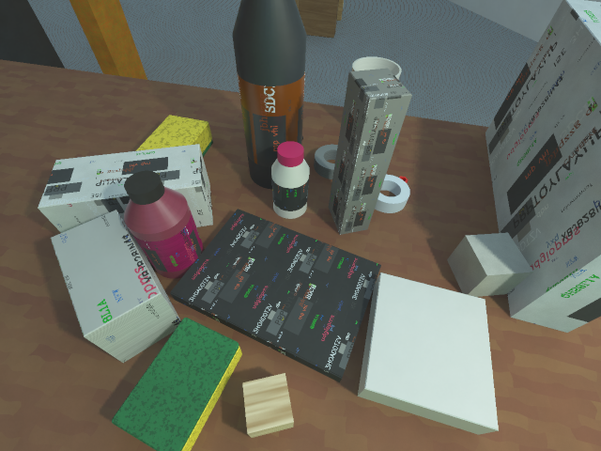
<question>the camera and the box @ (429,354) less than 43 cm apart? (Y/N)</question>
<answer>Y</answer>
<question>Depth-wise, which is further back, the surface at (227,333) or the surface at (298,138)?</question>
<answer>surface at (298,138)</answer>
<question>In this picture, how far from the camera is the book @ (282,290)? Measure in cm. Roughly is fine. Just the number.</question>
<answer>32</answer>
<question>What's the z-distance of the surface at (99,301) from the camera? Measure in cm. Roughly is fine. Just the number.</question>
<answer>25</answer>
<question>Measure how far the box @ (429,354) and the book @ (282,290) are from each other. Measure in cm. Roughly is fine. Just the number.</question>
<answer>15</answer>
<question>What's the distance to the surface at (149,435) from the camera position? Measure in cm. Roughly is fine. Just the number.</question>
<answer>23</answer>
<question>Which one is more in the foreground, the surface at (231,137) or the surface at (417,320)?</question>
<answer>surface at (417,320)</answer>
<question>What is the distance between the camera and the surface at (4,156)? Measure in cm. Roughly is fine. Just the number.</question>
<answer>46</answer>
